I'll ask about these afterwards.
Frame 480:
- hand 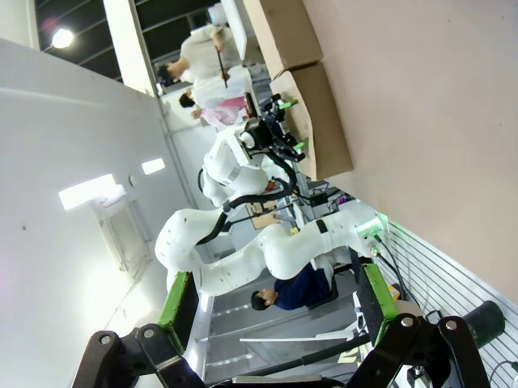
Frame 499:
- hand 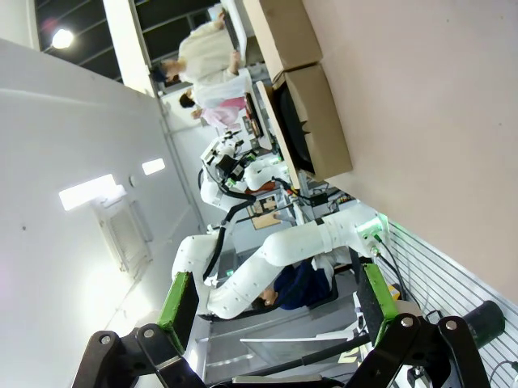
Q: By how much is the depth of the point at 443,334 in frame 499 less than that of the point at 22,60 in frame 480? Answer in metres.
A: 1.63
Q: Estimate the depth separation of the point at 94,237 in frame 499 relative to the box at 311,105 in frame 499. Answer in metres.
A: 1.85
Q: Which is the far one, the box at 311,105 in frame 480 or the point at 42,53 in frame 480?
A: point at 42,53 in frame 480
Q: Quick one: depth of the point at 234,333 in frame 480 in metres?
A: 3.78
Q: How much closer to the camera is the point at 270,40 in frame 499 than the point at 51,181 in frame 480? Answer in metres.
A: 1.46
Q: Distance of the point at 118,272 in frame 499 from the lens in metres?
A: 2.61
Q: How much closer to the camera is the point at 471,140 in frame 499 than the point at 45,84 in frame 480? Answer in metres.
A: 1.85
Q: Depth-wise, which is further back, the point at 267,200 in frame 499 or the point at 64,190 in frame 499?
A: point at 267,200 in frame 499
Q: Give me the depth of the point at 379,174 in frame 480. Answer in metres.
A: 0.50
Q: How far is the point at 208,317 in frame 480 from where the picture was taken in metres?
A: 4.23
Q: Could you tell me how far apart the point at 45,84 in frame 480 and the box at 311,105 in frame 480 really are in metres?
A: 2.71
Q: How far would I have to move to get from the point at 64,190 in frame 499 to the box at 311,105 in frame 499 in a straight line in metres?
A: 2.38
